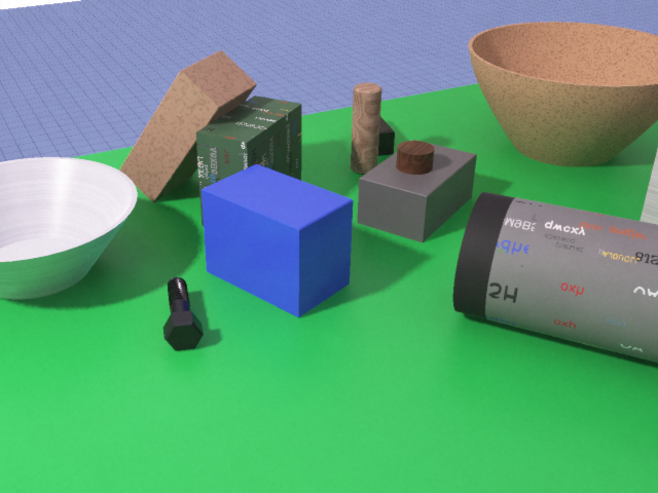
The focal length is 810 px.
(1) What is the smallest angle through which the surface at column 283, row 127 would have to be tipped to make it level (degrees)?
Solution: 90
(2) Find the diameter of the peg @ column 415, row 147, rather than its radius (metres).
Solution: 0.021
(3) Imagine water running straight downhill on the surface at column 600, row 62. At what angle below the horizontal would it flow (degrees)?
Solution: 63
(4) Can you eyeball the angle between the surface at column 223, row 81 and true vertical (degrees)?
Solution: 54
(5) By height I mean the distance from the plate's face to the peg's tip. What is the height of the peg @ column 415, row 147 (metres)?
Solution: 0.012
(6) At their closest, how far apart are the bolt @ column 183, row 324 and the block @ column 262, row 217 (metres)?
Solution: 0.023
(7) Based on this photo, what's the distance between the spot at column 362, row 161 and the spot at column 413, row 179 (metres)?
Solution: 0.075
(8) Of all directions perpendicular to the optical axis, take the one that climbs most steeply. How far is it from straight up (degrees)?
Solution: 30
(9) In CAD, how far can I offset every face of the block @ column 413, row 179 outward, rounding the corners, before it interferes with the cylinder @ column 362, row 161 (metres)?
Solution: 0.025
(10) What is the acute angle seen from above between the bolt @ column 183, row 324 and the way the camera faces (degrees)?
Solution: 14
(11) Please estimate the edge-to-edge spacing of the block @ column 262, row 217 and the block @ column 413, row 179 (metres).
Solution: 0.057
